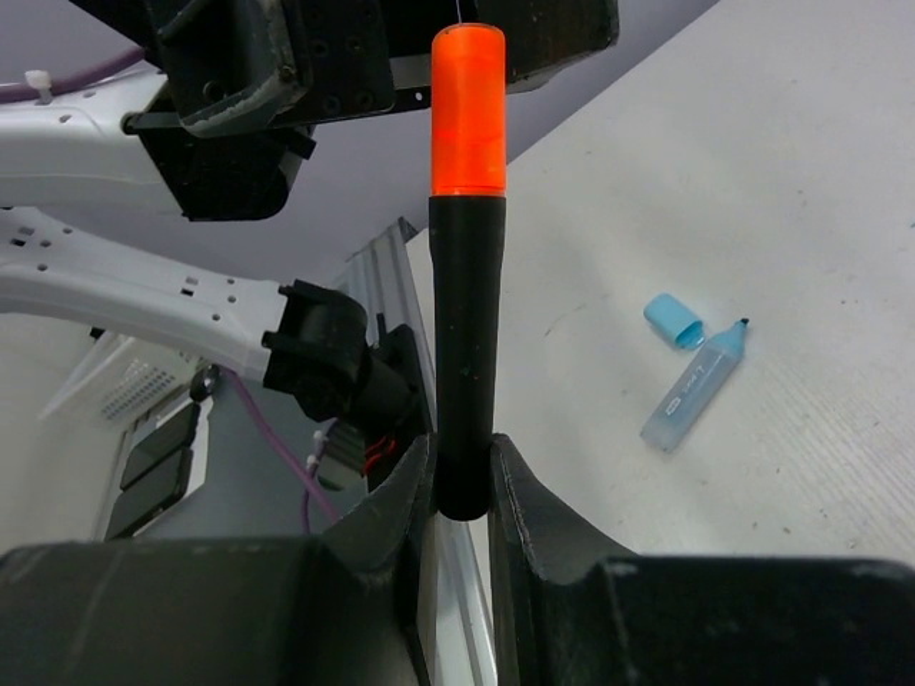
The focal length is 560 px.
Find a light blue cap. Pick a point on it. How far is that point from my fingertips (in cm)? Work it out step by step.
Where the fingertips would meet: pixel (463, 419), depth: about 14.9 cm
Light blue cap: pixel (675, 322), depth: about 38.1 cm
Forward = object depth - fingertip depth = 38.1 - 14.9 = 23.2 cm
Right of the fingertips: about 14.2 cm
Down from the fingertips: about -3.8 cm
Total distance = sqrt(forward^2 + right^2 + down^2) = sqrt(23.2^2 + 14.2^2 + (-3.8)^2) = 27.5 cm
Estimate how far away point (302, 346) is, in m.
0.404
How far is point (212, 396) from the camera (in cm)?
76.6
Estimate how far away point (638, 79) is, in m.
0.583
